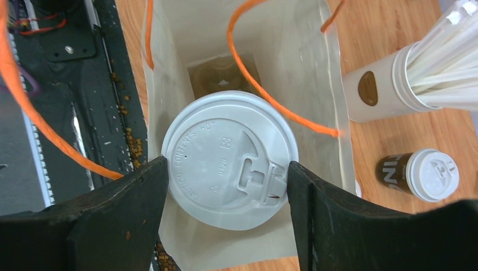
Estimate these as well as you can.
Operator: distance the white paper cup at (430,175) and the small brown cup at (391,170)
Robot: 5.9 centimeters.
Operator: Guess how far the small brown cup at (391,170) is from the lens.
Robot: 44.3 centimeters.
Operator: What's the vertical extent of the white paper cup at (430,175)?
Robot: 10.6 centimeters.
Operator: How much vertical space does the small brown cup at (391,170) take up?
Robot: 7.8 centimeters.
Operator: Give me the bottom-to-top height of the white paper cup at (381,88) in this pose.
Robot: 14.7 centimeters.
